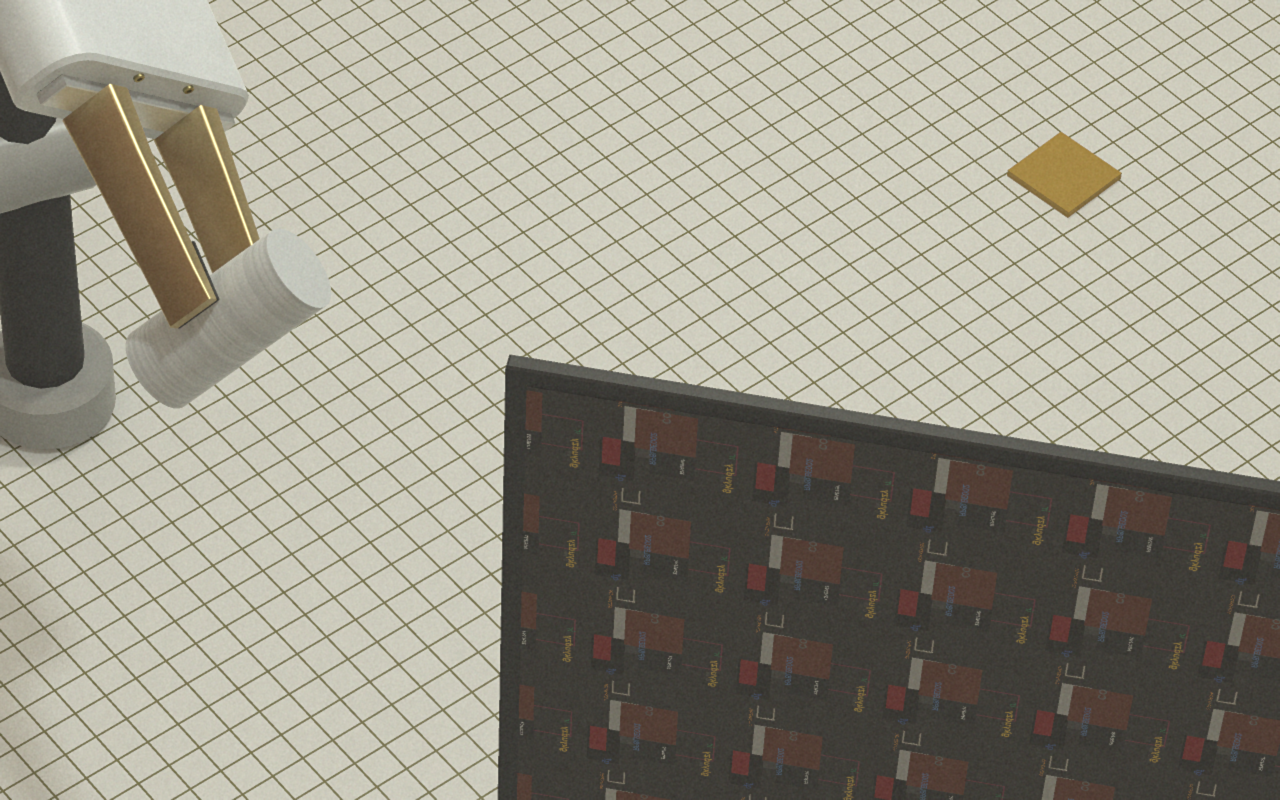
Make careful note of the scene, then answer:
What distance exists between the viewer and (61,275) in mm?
2157

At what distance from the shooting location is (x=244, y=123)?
2396 mm

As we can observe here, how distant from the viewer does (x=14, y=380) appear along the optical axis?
221.3 centimetres

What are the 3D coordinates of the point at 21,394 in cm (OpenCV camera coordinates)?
(-32.0, -0.3, 220.7)

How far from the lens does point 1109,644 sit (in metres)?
1.766

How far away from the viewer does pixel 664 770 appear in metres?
1.886

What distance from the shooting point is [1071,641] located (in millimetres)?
1769

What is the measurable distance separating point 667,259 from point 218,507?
0.978 feet

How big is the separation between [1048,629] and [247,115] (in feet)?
2.582

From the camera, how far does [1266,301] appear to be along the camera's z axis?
2332mm

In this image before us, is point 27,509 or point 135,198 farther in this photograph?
point 27,509

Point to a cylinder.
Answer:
(232, 324)

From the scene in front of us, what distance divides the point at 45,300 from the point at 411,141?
0.991 ft

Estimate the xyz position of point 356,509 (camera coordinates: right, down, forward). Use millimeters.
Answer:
(-147, 57, 2209)

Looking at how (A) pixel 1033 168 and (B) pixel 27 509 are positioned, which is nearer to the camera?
(B) pixel 27 509

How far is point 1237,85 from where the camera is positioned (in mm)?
2446

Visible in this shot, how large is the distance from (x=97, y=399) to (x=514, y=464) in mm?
517

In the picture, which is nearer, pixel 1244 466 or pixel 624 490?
pixel 624 490
